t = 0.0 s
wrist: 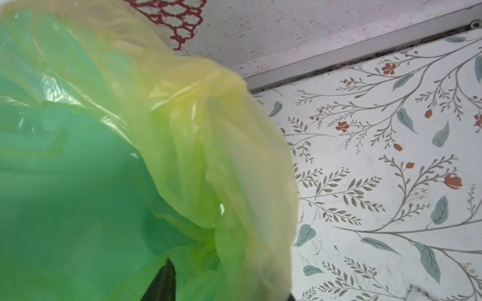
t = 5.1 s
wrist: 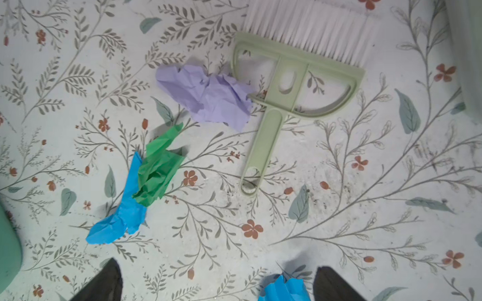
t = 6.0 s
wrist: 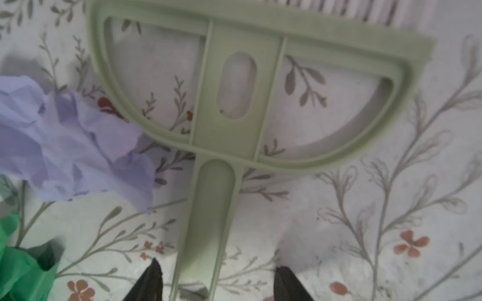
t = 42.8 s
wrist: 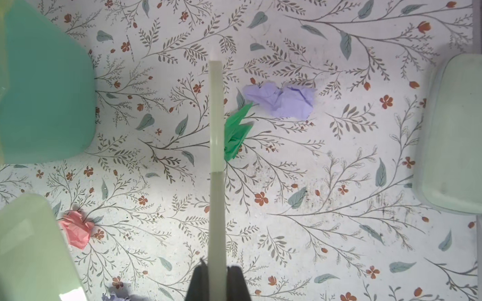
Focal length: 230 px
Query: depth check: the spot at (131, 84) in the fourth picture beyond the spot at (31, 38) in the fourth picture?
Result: Yes
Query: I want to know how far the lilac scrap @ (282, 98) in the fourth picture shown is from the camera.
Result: 12.6 in
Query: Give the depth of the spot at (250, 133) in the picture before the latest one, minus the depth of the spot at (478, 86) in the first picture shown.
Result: -8.3 in
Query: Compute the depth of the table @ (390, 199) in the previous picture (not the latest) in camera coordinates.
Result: 3.6 in
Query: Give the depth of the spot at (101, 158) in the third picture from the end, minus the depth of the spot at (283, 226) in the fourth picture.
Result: -3.6 in
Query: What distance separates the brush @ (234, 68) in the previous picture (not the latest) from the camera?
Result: 3.2 in
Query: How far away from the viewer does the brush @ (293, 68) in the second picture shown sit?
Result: 7.9 in
